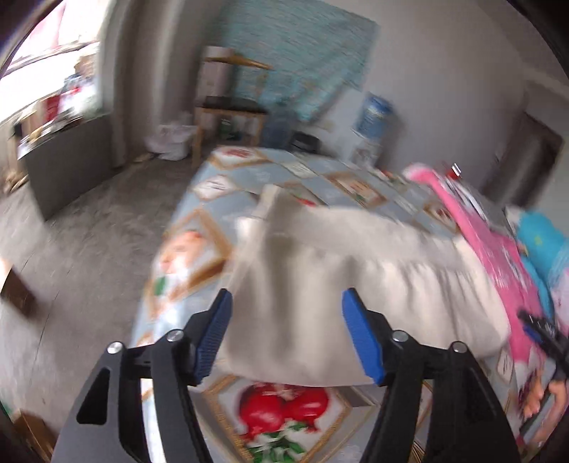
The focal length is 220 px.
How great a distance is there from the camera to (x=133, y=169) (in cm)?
105.4

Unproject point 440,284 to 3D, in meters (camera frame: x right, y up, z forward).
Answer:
(0.227, -0.064, 0.255)

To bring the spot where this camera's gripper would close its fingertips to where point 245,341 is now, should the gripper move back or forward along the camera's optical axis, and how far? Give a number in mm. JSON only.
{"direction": "forward", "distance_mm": 21}

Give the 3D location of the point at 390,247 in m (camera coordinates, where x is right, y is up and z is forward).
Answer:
(0.149, -0.011, 0.282)

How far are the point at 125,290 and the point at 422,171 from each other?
1.22m

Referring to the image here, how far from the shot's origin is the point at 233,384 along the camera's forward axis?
0.15 metres

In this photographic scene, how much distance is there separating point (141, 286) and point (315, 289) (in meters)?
0.68

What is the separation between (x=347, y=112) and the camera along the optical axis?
5.291ft

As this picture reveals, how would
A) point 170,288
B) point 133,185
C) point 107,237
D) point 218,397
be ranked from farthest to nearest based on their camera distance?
point 133,185
point 107,237
point 170,288
point 218,397

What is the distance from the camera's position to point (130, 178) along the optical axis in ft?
3.25

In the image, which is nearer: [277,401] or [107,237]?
[277,401]

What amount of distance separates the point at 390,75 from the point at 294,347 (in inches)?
82.72

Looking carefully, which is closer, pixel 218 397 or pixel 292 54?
pixel 218 397

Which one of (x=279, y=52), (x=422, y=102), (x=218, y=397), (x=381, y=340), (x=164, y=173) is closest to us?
(x=381, y=340)

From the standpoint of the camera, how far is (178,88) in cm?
113.3

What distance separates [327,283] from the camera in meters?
0.22

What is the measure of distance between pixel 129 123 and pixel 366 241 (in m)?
1.65

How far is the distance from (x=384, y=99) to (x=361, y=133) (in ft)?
1.22

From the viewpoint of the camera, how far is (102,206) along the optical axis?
2.620 feet

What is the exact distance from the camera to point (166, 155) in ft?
3.94

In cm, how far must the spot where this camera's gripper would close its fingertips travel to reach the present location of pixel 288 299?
7.2

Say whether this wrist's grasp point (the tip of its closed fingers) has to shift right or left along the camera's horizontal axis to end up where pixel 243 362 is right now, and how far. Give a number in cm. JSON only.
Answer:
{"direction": "left", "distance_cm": 3.0}

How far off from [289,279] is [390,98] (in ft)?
6.66

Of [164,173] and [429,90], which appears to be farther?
[429,90]

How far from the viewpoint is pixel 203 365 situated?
0.06 m

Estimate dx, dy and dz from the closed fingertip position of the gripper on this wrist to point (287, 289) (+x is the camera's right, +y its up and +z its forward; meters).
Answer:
(0.003, -0.013, 0.077)

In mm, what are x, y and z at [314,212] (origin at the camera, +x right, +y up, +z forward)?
(43, 40, 313)
